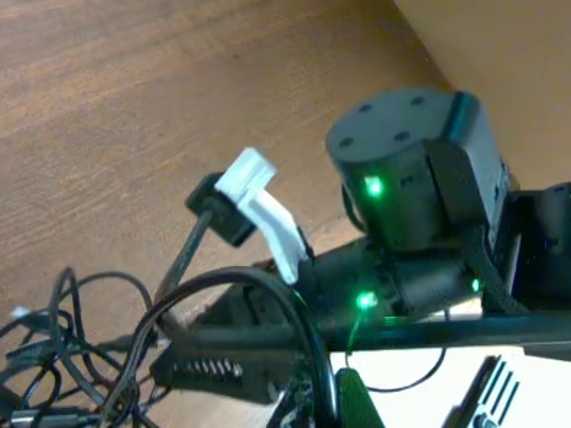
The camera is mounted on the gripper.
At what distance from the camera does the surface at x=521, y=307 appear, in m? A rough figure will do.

Around 0.20 metres

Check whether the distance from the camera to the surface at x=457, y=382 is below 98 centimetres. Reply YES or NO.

YES

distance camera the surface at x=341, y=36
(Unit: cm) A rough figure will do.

Around 78 centimetres

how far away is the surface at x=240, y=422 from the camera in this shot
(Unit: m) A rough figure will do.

Around 0.48 metres

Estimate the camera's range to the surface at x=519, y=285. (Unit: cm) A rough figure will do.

Around 21 centimetres

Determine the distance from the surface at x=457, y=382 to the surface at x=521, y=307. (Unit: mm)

Around 508 millimetres

